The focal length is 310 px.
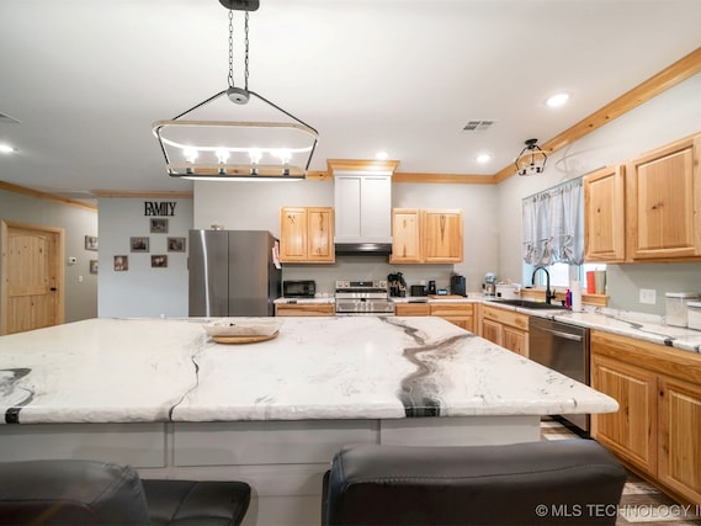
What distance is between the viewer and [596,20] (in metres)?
1.68

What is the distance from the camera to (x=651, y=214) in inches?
76.9

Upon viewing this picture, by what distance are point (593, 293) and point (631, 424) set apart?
137 cm

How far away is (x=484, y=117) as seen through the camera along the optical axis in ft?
9.21

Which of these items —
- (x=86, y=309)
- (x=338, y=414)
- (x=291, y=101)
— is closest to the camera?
(x=338, y=414)

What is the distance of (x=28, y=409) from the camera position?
830 millimetres

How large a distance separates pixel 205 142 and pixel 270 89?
139 centimetres

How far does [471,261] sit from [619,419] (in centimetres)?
290

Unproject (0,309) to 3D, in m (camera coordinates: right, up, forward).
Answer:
(-5.48, -0.74, 5.26)

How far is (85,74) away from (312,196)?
261cm

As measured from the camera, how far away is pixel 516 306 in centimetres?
325

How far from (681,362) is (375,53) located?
2.46 meters

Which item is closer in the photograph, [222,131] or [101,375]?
[101,375]

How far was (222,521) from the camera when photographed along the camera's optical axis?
2.54 ft

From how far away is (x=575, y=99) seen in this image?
2.47 m

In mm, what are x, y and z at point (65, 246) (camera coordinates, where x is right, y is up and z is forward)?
(-5503, 310, 6426)

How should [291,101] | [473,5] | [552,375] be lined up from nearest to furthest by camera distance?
[552,375]
[473,5]
[291,101]

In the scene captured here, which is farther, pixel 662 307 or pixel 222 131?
pixel 222 131

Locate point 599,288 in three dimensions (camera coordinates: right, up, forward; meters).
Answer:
(2.32, -0.24, 2.78)

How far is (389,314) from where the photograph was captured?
3.83 m

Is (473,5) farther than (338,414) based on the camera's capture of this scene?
Yes

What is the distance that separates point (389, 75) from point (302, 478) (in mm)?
2395

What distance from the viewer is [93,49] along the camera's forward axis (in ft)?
6.77
